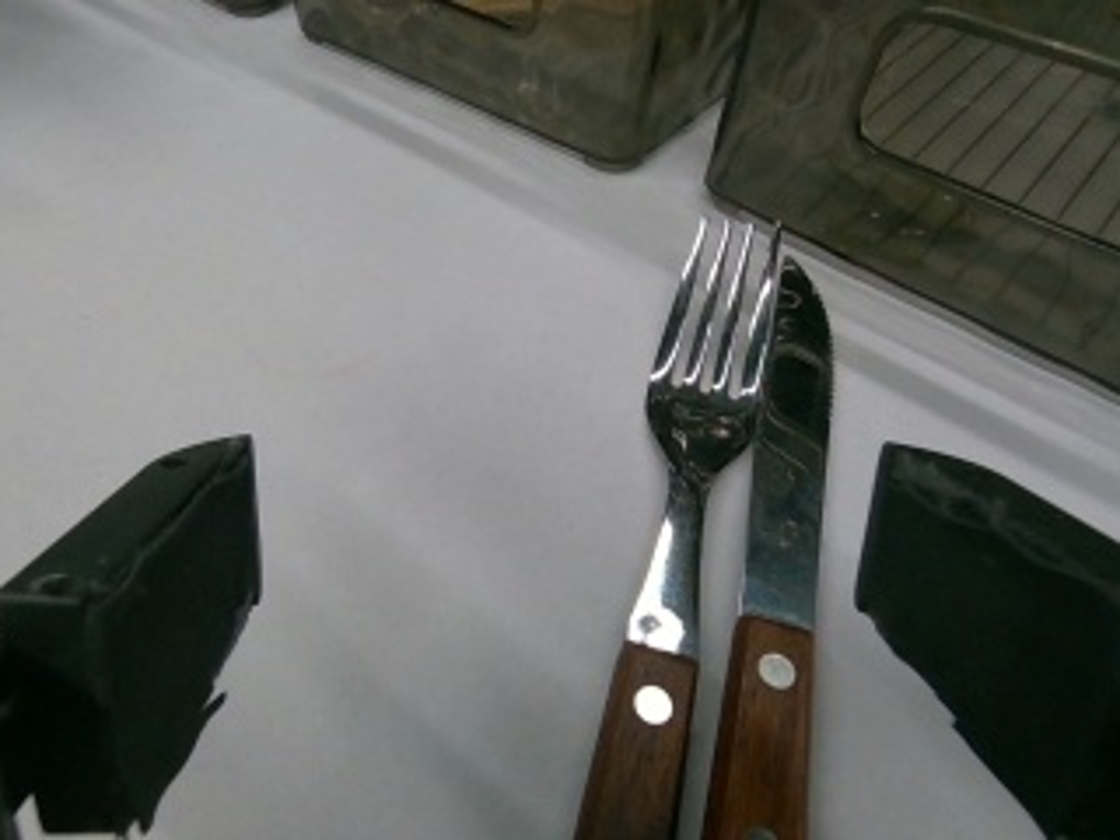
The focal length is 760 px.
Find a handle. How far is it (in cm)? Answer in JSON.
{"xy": [635, 782], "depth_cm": 11.3}
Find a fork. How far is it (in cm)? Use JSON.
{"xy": [701, 400], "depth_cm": 16.7}
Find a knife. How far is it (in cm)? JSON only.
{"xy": [757, 771], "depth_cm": 11.4}
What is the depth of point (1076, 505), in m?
0.152
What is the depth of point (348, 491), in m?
0.157
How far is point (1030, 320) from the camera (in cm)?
17.2
